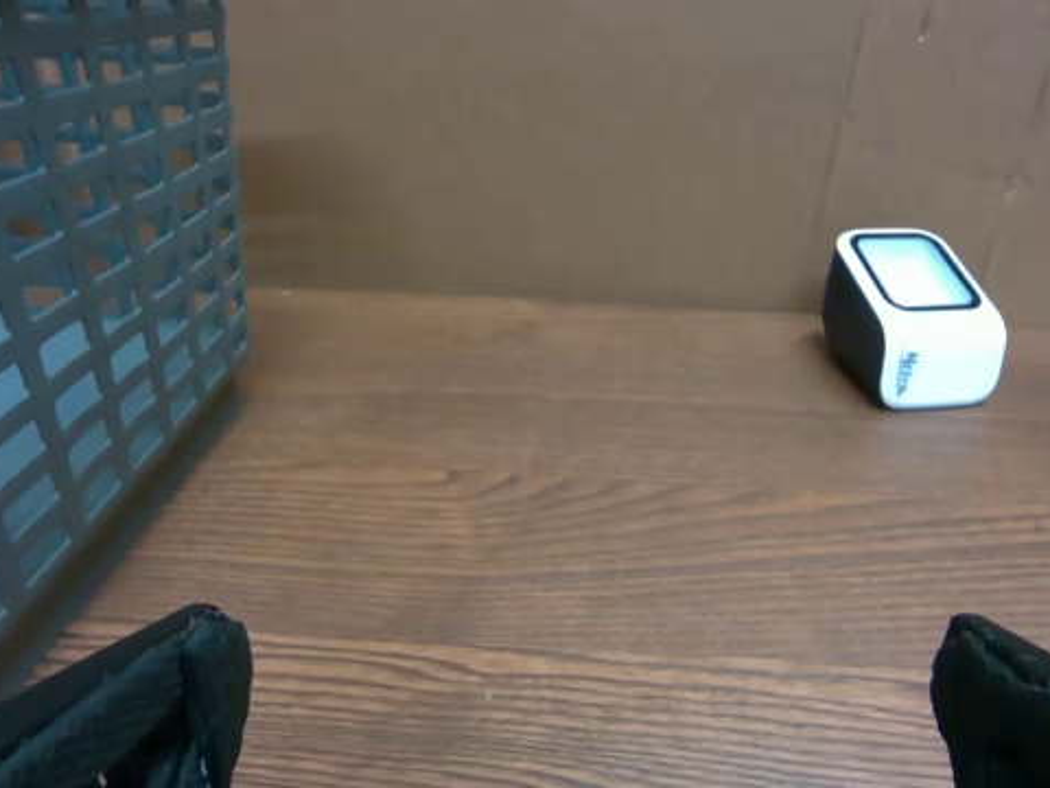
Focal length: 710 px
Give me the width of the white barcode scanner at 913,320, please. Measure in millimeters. Somewhere near 118 millimeters.
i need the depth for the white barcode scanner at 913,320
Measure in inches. 18.2 inches or so.
